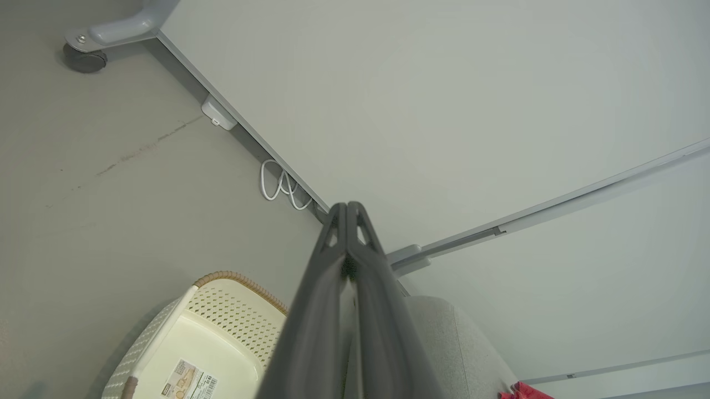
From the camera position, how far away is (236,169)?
2.373ft

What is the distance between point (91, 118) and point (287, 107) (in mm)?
388

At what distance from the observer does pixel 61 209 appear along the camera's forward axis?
15.53 inches

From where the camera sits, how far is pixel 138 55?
0.620 meters

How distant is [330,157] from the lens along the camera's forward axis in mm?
762

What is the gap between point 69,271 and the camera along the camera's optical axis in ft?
1.226

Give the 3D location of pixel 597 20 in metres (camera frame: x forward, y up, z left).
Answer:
(0.504, 0.337, -0.476)

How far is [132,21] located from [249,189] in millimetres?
445

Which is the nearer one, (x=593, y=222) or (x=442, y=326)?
(x=442, y=326)

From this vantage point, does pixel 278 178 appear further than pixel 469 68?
Yes

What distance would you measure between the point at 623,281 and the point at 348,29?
3.932 feet

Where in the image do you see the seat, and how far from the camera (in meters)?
(455, 343), 0.577 meters

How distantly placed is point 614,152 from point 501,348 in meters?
1.032

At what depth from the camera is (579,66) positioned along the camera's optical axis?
1.829 ft

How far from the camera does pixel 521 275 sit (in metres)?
0.952

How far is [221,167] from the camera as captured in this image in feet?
2.256

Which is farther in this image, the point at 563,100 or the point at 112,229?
the point at 563,100

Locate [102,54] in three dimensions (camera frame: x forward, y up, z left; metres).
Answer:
(0.503, 0.271, 0.497)
